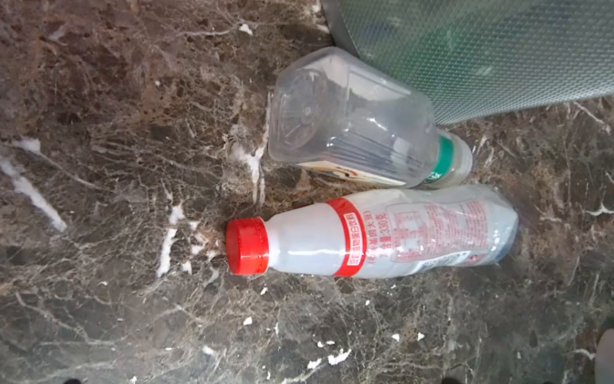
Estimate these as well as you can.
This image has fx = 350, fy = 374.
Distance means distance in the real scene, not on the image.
est. distance the point at (475, 359) to the point at (81, 82):
37.9 centimetres
camera depth of the point at (232, 109):
22.0 centimetres
lens-to-point at (304, 161) distance:
20.8 centimetres
the point at (475, 359) vs the point at (81, 82) farther:
the point at (475, 359)
depth separation the point at (40, 208) to the point at (200, 263):
4.6 centimetres
the point at (471, 89) camera distance:
25.1 centimetres
